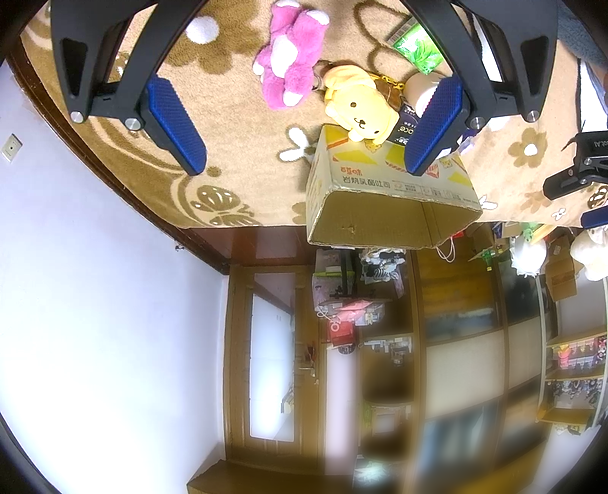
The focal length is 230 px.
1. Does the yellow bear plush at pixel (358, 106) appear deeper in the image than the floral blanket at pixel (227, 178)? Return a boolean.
False
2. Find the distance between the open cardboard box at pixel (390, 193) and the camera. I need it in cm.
24
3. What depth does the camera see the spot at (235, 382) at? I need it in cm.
177
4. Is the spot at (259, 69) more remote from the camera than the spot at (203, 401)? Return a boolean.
False
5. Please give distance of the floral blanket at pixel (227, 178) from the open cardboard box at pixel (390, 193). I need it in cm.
26
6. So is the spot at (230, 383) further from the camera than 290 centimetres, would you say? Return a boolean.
False
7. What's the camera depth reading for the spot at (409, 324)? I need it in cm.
128
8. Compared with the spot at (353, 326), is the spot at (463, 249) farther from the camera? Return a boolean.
False
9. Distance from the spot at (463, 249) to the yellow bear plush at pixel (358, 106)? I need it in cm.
165
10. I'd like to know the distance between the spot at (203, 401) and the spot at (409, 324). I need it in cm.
170
